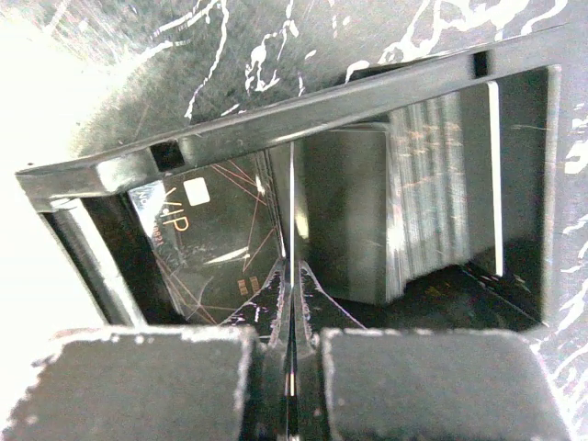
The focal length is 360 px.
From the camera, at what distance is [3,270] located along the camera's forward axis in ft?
0.522

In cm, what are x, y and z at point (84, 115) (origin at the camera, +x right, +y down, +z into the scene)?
(-8.8, -4.5, 14.8)

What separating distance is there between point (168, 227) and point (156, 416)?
5.72 inches

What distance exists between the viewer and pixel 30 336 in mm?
172

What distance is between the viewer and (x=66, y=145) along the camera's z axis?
0.490ft

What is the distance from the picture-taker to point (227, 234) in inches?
6.88

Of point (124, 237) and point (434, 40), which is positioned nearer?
point (124, 237)

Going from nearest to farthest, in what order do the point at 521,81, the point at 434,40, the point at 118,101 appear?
the point at 521,81
the point at 118,101
the point at 434,40

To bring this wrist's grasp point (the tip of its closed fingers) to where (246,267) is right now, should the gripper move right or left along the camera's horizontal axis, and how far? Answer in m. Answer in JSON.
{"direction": "left", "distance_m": 0.024}

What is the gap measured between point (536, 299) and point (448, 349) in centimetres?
15.1

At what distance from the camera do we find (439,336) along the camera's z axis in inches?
1.36

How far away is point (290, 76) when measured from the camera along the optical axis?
0.164 m

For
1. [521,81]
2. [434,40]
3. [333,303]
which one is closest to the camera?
[333,303]

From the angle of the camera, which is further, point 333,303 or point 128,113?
point 128,113

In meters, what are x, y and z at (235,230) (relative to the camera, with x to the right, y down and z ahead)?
(-0.030, 0.003, 0.175)

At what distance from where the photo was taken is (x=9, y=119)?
14.1 centimetres

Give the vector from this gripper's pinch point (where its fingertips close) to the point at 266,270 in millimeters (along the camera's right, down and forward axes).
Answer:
(-14, 4, 36)

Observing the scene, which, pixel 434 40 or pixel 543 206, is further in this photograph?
pixel 434 40

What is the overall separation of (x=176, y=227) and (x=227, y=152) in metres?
0.087

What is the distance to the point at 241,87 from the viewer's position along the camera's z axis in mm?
160

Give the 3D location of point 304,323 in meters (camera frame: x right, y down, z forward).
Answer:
(0.002, 0.023, 0.084)

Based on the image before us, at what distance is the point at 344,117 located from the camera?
97 millimetres

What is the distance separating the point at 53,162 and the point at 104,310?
6.9 centimetres

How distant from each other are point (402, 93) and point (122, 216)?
0.381 feet

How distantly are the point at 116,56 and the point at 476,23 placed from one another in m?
0.169

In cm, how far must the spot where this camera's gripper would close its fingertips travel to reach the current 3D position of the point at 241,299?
5.0

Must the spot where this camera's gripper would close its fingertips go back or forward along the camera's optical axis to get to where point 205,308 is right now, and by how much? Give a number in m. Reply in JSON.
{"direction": "forward", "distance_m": 0.032}
